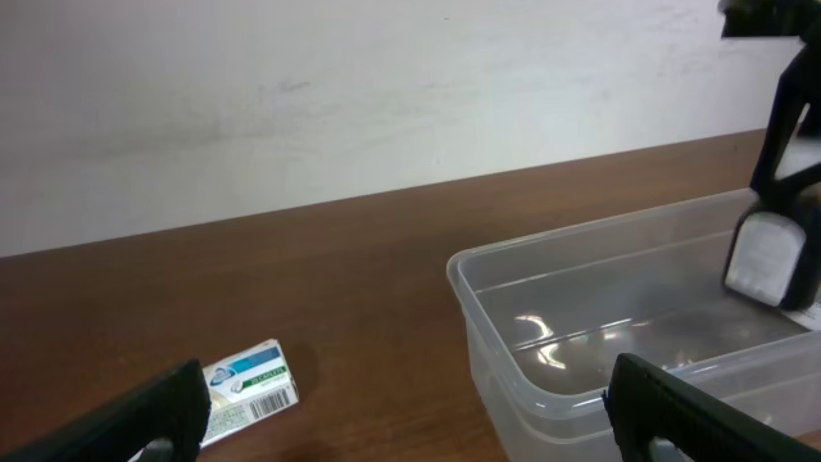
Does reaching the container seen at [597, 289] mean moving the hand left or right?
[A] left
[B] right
B
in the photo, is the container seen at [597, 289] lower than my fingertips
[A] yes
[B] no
B
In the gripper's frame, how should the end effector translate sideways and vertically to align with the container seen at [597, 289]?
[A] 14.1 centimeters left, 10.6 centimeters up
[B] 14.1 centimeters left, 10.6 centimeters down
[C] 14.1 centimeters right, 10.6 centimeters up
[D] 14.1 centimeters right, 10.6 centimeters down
D
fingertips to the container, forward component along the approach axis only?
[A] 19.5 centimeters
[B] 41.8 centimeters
A
